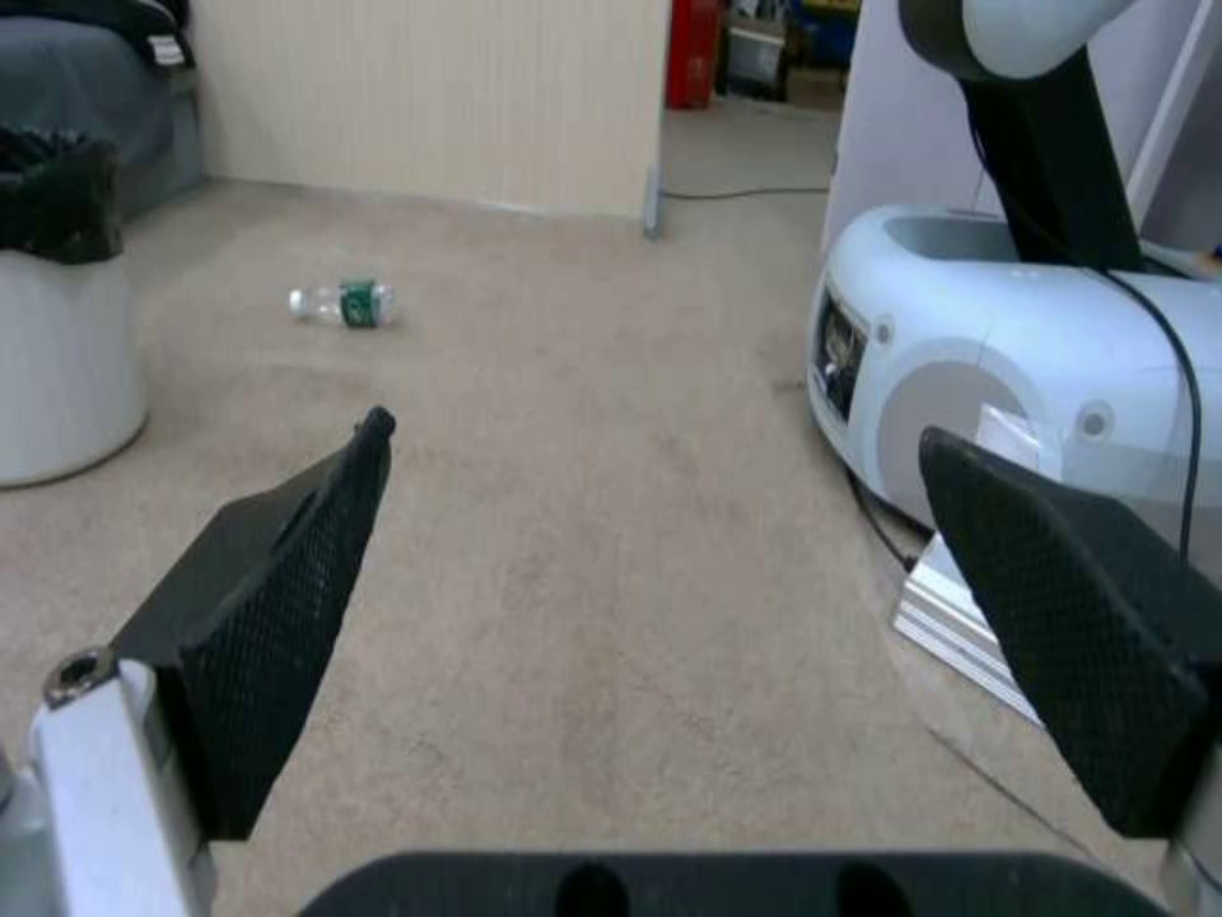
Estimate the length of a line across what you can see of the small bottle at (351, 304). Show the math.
Physical size ≈ 16.8 cm
Opposite edges: (289, 304), (392, 304)
Size in pixels = 392 - 289 = 103 px
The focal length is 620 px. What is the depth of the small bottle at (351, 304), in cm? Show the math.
Distance = focal length × physical size / size in pixels = 620 × 16.8 / 103 = 101.1 cm
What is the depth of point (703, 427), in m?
0.89
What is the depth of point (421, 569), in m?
0.63
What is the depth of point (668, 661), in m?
0.57
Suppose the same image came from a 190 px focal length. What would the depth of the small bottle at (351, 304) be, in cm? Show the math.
Distance = focal length × physical size / size in pixels = 190 × 16.8 / 103 = 31.0 cm
